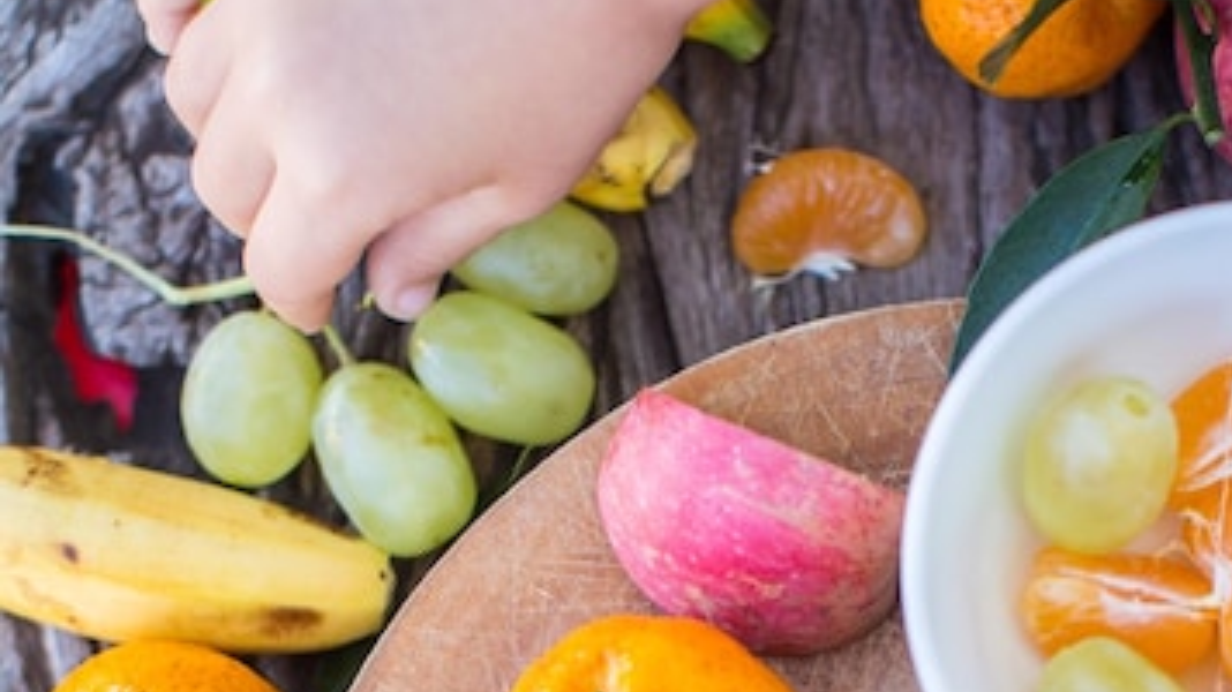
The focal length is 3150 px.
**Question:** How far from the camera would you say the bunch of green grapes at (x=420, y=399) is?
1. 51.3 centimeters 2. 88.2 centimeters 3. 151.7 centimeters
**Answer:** 1

